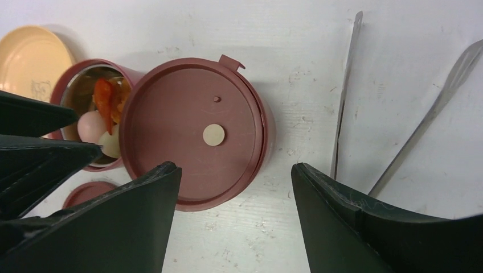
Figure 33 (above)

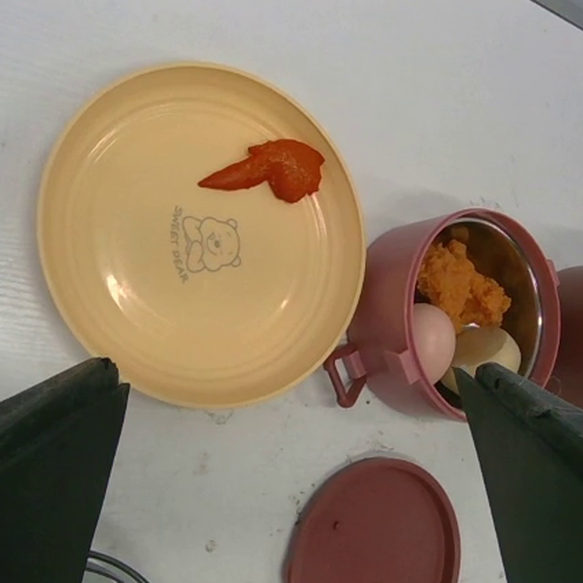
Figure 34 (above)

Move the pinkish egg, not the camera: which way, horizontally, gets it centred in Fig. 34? left
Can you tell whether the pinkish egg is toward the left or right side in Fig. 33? left
